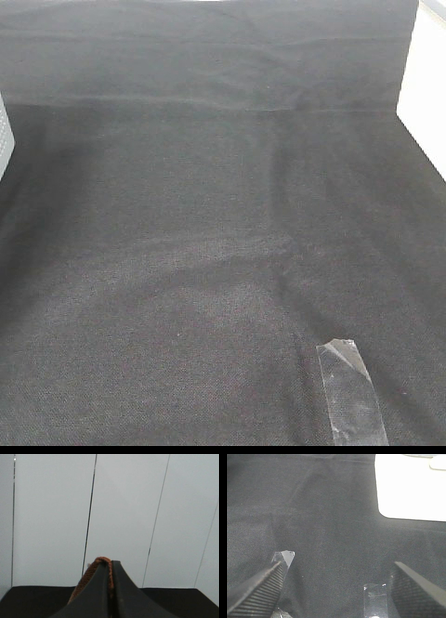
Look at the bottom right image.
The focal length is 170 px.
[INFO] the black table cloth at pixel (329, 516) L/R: left
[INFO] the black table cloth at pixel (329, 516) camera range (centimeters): 49.8
